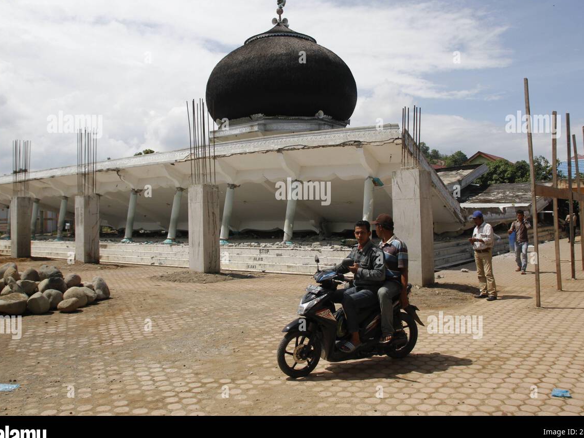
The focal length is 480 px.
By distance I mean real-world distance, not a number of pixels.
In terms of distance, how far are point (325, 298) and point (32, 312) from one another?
5.59m

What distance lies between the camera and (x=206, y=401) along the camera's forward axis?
381cm

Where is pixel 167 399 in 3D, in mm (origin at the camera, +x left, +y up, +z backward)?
(994, -1439, -3894)

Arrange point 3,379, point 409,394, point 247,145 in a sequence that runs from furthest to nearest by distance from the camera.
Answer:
point 247,145 → point 3,379 → point 409,394

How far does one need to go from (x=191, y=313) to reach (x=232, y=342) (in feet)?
6.63

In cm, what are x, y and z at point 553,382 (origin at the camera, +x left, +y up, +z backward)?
(-218, -136, -399)

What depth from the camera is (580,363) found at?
14.7 feet

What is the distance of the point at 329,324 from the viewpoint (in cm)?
433

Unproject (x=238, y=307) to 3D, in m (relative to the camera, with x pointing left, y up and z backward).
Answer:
(0.87, -1.45, -7.94)

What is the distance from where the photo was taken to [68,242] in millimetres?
20701

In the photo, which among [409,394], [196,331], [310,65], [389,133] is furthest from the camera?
[310,65]

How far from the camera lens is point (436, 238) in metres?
16.3

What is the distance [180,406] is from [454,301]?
5722 millimetres

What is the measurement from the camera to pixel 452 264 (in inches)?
518

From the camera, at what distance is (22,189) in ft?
81.9

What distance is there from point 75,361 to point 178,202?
14349mm

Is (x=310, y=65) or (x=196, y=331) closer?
(x=196, y=331)

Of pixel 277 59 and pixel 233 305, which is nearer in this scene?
pixel 233 305

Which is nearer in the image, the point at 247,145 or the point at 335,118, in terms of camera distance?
the point at 247,145

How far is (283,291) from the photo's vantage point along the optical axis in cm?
972

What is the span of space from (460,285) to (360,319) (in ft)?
18.0

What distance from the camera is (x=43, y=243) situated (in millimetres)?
21137
